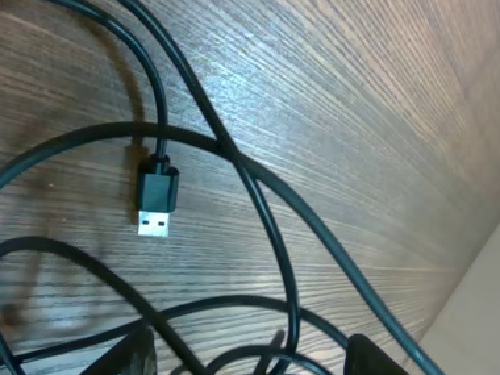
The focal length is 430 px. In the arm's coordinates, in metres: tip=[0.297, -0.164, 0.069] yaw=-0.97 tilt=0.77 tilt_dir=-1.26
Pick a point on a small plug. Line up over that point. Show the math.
Small plug: pixel (157, 188)
Going straight down, the gripper lands at: (82, 186)
Gap right in the image ≈ 0.023 m
Gap up in the image ≈ -0.009 m
Image right, in the arm's axes = (cos(yaw), sin(yaw)) = (cos(-0.97), sin(-0.97)) = (0.565, -0.825)
Image up, in the arm's axes = (-sin(yaw), cos(yaw)) = (0.825, 0.565)
Move = gap right × image right + gap up × image up = 0.023 × (0.565, -0.825) + (-0.009) × (0.825, 0.565) = (0.006, -0.024) m
New position = tip + move = (0.297, -0.164) + (0.006, -0.024) = (0.303, -0.188) m
Distance to move = √(0.006² + (-0.024)²) = 0.025 m
Lined up already (within 0.02 m)? 0.025 ≥ 0.02, so no
